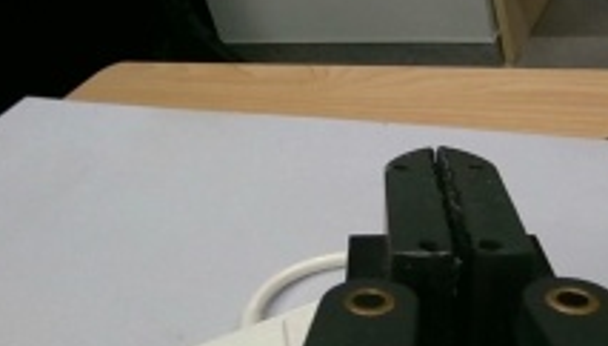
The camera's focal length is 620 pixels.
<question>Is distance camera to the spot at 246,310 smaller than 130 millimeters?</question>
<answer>no</answer>
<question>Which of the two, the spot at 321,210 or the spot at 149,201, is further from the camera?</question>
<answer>the spot at 149,201</answer>
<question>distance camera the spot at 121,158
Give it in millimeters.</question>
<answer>471 millimeters</answer>
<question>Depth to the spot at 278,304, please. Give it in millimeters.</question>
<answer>300 millimeters</answer>
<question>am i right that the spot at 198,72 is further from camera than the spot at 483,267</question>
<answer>yes</answer>
